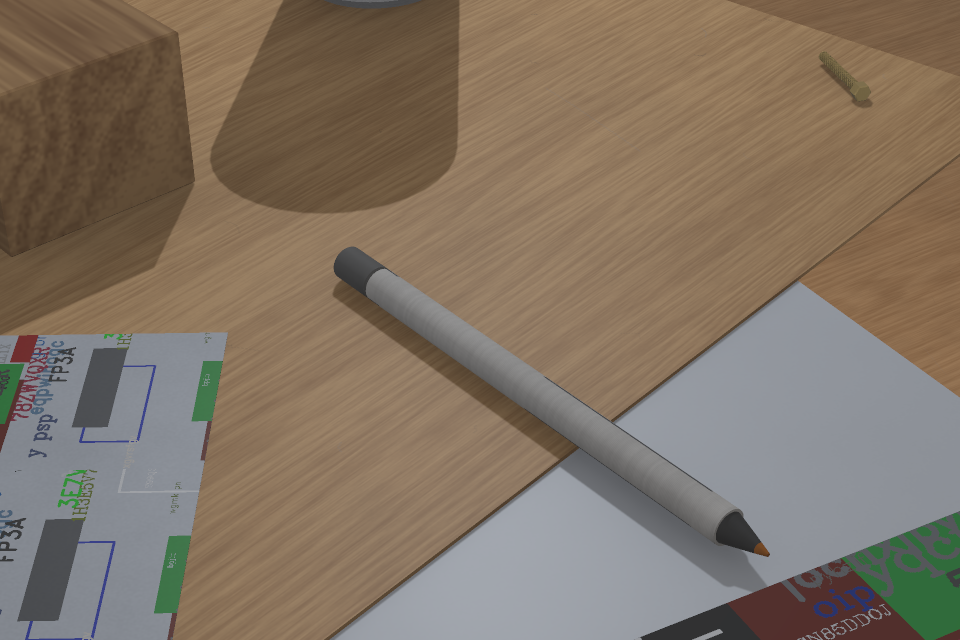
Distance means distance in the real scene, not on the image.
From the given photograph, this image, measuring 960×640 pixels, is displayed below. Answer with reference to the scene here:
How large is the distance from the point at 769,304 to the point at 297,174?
0.133m

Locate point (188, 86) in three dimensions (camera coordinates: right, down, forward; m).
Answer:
(-0.084, -0.067, 0.542)

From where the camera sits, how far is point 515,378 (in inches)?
16.15

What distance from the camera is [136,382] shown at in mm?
423

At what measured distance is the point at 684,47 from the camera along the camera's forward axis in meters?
0.558

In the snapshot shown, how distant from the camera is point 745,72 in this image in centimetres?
54.4

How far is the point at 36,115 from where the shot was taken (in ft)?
1.489

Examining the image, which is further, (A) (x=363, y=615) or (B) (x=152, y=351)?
(B) (x=152, y=351)

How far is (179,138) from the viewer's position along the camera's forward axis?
19.15 inches

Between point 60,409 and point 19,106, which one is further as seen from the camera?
point 19,106

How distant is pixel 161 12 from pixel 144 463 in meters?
0.224

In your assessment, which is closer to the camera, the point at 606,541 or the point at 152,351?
the point at 606,541

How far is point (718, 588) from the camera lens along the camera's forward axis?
1.204ft

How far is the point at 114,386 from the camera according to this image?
1.384 feet

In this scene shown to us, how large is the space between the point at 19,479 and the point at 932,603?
193 millimetres

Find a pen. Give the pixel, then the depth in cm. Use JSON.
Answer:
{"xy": [551, 404], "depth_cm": 40.2}

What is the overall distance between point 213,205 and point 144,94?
0.034 metres

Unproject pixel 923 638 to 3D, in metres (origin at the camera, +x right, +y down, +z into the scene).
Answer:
(0.070, 0.050, 0.297)
